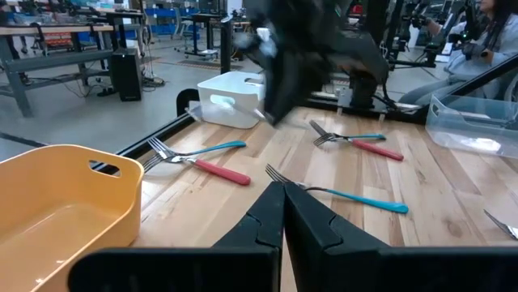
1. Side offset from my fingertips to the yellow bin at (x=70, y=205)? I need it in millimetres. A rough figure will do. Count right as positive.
-235
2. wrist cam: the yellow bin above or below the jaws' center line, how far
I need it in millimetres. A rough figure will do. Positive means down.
112
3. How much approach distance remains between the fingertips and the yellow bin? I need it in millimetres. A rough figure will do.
168
